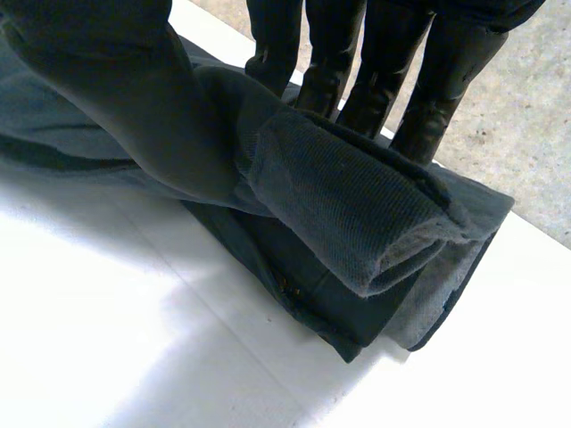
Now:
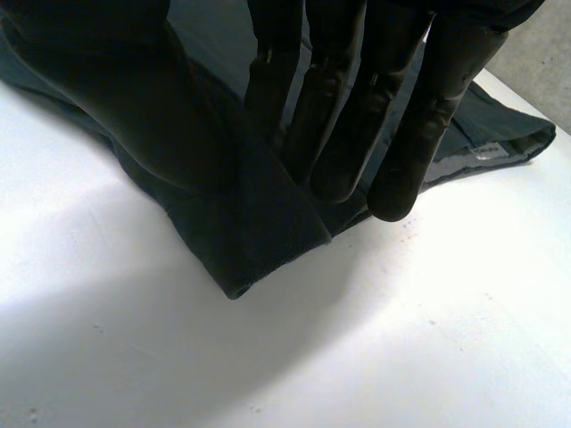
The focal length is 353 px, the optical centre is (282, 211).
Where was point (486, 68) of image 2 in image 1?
hidden
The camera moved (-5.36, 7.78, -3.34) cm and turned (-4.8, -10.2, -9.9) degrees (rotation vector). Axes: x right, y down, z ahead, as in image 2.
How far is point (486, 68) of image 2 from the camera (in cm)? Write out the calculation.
In image 1: hidden, so can't triangulate
Depth ≈ 63.1 cm
